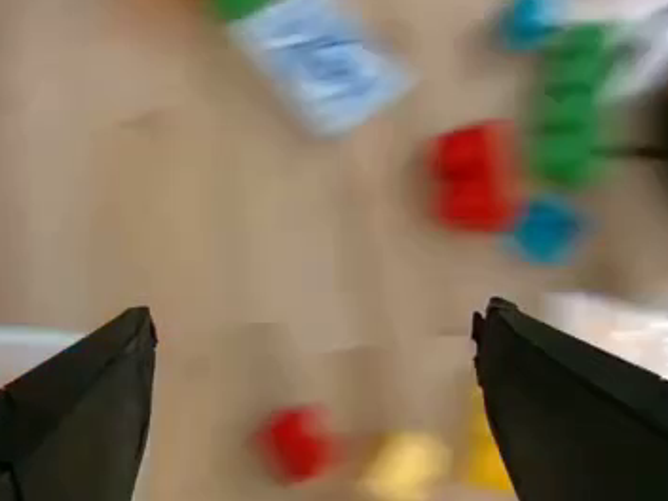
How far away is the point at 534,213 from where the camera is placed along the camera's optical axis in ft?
1.261

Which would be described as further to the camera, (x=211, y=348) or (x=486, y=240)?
(x=486, y=240)

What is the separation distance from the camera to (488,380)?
10.4cm

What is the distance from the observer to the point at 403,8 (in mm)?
438

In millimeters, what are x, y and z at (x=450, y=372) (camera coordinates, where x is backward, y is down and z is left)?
(-359, 69, -64)

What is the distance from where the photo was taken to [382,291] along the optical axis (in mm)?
363

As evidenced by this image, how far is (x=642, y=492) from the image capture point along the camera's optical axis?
0.070m

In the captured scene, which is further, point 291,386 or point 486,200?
point 486,200

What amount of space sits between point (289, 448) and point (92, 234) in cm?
15.2

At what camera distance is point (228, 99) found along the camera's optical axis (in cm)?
37.4

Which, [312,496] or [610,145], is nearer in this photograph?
[312,496]

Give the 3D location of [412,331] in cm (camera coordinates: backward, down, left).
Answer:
(-36.0, 4.6, -4.4)

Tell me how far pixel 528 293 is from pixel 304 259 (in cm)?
14.1

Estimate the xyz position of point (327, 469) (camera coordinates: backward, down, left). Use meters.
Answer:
(-0.321, 0.112, 0.004)

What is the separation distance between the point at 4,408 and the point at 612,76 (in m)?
0.444

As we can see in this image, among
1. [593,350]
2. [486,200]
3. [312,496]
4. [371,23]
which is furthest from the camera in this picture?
[371,23]

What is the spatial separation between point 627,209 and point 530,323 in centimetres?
37.7

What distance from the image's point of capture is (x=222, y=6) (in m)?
0.375

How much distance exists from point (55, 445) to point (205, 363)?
26.0 centimetres

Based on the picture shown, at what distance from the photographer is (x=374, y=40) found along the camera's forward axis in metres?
0.422

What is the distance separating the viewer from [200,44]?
0.380 meters

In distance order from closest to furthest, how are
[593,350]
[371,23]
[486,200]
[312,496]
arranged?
[593,350]
[312,496]
[486,200]
[371,23]

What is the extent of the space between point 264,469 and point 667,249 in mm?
304
